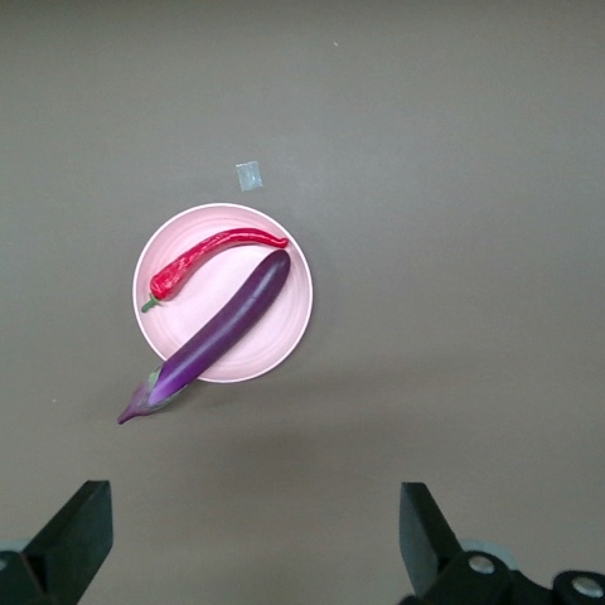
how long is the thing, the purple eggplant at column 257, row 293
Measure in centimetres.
The real-world length of the purple eggplant at column 257, row 293 comes to approximately 23.3 cm.

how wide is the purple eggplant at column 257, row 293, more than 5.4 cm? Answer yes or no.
no

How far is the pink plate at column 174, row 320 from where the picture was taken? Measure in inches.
The z-distance from the camera to the pink plate at column 174, row 320 is 22.1 in.

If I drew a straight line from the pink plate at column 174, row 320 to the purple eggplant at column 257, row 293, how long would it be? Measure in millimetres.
The pink plate at column 174, row 320 and the purple eggplant at column 257, row 293 sit about 108 mm from each other.

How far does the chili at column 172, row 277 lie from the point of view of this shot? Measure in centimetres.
Along the camera's viewing axis, the chili at column 172, row 277 is 53.8 cm out.

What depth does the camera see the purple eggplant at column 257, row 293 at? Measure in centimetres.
Measured from the camera, the purple eggplant at column 257, row 293 is 52.6 cm away.

